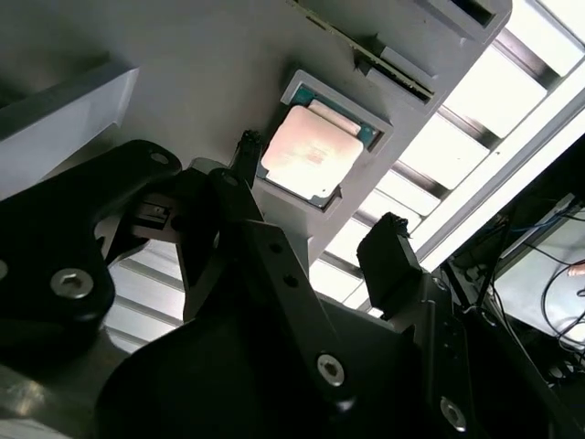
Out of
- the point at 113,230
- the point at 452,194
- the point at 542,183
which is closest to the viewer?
the point at 113,230

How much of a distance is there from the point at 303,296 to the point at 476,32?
0.138 metres

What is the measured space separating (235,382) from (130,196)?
0.172ft

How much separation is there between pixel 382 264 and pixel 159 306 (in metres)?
0.206

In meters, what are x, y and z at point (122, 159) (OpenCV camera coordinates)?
(-0.045, -0.015, 0.095)

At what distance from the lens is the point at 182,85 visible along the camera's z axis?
18.3 centimetres

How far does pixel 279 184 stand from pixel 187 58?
77mm

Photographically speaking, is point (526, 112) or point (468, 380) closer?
point (468, 380)

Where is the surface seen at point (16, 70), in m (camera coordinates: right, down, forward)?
(-0.137, -0.073, 0.179)

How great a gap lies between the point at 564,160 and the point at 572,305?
0.640 meters

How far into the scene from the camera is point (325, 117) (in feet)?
0.587

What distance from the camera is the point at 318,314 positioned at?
74 millimetres

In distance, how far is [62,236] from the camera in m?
0.068

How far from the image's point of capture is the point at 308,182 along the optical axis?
0.197m

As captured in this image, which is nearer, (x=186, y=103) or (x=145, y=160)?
(x=145, y=160)

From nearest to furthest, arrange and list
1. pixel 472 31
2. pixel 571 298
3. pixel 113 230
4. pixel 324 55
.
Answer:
pixel 113 230 < pixel 472 31 < pixel 324 55 < pixel 571 298

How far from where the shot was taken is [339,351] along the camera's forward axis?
0.221 ft

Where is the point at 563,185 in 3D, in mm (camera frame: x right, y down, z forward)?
(701, -84, 921)

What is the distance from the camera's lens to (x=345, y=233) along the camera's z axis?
0.242 metres

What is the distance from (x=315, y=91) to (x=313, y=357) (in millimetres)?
139

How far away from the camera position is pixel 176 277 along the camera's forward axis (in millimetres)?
266

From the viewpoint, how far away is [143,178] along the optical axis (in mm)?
93

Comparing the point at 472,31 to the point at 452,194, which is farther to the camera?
the point at 452,194
